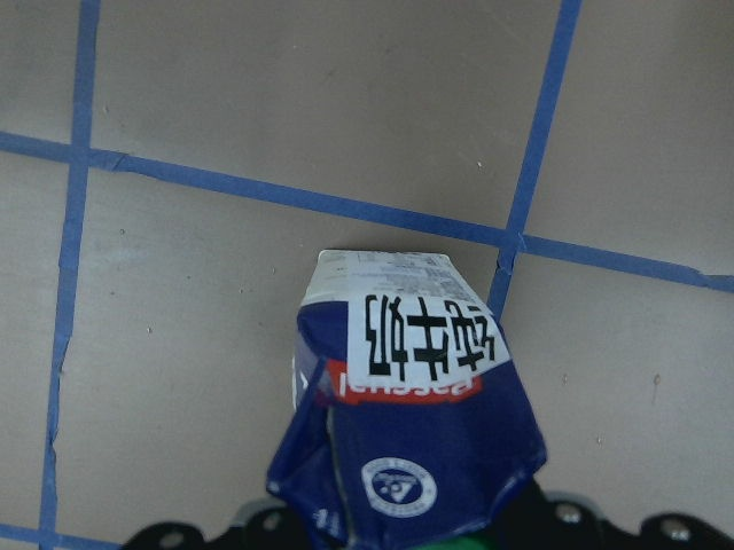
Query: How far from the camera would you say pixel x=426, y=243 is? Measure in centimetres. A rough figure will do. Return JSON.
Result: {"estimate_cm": 30}
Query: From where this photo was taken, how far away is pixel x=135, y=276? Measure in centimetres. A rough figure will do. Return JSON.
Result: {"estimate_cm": 30}
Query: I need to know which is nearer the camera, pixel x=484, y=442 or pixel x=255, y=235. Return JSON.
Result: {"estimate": "pixel x=484, y=442"}
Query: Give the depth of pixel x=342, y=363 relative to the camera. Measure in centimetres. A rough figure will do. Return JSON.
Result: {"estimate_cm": 16}
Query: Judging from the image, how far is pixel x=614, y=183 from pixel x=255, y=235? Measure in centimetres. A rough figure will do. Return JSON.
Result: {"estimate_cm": 20}
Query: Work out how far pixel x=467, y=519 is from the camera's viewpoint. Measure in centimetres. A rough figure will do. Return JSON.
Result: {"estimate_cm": 12}
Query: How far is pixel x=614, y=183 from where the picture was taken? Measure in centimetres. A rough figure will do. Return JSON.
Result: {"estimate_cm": 29}
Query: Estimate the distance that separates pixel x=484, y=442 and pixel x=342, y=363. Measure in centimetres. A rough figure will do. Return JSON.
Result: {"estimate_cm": 5}
